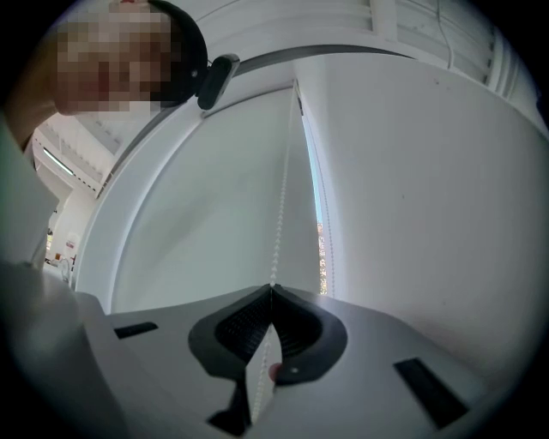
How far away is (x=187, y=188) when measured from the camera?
0.362 m

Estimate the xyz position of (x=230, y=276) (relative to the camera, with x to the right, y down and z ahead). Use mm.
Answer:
(-78, 98, 213)

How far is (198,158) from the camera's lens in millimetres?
436

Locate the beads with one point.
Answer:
(280,206)

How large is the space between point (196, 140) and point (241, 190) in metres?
0.555

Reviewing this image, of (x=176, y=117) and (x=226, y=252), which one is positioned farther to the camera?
(x=176, y=117)

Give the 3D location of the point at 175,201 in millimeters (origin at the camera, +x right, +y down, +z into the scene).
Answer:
(-313, -62, 349)

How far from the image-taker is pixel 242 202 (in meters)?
0.276

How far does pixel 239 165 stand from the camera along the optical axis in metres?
0.333

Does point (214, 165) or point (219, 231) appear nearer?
point (219, 231)

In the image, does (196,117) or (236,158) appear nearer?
(236,158)

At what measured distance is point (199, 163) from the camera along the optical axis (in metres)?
0.413

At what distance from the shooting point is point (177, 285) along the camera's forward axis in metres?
0.226

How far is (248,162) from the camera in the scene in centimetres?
32.8

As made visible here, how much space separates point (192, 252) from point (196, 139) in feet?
2.098

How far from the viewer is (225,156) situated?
0.376m

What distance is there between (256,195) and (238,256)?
0.134 metres

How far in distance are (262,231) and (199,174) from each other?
0.316 meters
